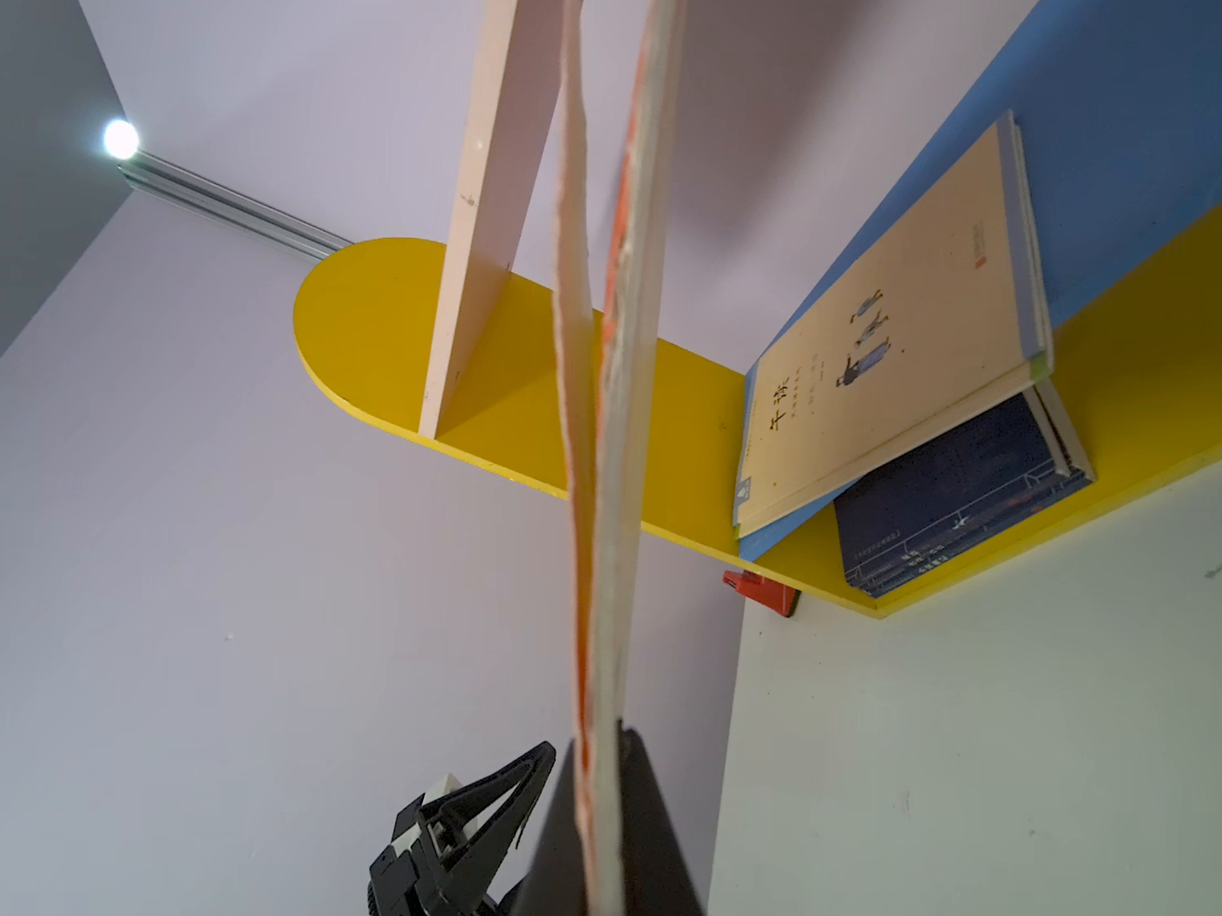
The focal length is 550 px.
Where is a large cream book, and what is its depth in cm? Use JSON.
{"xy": [923, 339], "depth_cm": 30.8}
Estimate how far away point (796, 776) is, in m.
0.502
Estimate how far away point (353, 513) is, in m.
0.688
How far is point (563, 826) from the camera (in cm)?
7.2
